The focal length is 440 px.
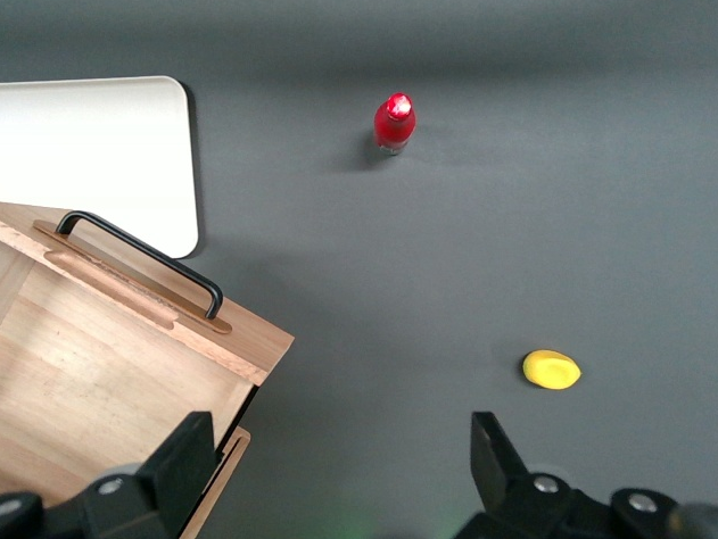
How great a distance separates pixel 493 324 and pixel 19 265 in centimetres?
62.3

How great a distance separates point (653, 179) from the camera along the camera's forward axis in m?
0.669

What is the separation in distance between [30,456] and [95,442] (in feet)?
0.248

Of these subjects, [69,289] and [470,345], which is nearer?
[69,289]

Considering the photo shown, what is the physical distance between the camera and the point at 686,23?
0.644m

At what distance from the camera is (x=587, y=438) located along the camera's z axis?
71.3 centimetres

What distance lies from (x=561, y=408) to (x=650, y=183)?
38.4cm

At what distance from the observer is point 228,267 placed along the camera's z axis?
69.1 cm

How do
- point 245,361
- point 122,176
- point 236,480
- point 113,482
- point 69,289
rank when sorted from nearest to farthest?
point 113,482 < point 245,361 < point 69,289 < point 122,176 < point 236,480

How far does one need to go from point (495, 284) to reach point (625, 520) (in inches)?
24.61

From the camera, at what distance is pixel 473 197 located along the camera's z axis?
675 mm

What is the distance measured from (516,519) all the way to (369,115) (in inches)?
25.50

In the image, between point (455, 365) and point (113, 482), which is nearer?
point (113, 482)

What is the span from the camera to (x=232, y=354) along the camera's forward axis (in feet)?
1.272

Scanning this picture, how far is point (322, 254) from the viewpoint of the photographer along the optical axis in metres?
0.687

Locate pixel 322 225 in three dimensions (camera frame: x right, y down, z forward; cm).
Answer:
(-5.6, -6.8, 68.3)

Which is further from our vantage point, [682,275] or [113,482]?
[682,275]

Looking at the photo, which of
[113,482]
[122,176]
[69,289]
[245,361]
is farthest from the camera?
[122,176]

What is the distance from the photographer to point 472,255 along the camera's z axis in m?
0.684

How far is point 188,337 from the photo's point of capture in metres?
0.384

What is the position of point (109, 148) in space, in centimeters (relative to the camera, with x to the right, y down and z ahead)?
(-38.2, -18.6, 67.2)

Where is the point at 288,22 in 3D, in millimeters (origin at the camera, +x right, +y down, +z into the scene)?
(-105, -370, 652)

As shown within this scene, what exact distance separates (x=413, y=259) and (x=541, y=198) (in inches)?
8.62
